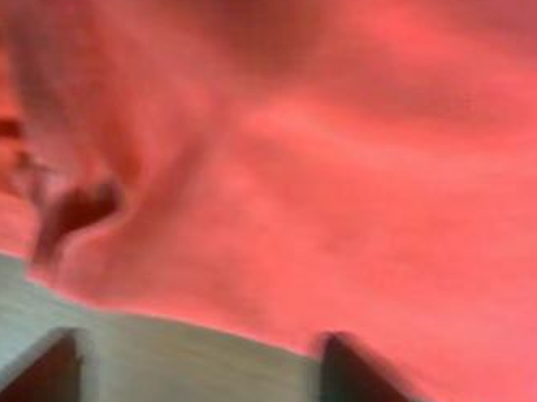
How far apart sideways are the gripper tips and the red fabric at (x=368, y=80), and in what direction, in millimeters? For the red fabric at (x=368, y=80): 48 mm right.
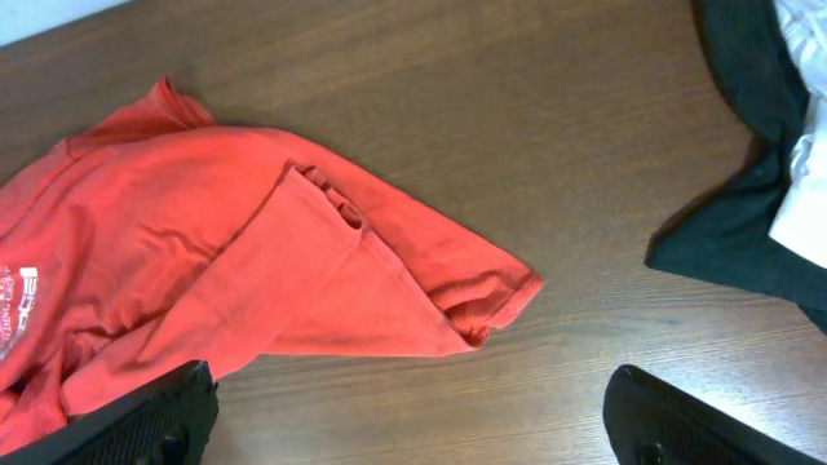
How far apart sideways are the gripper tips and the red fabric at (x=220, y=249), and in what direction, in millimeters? For the red fabric at (x=220, y=249): 186 mm left.
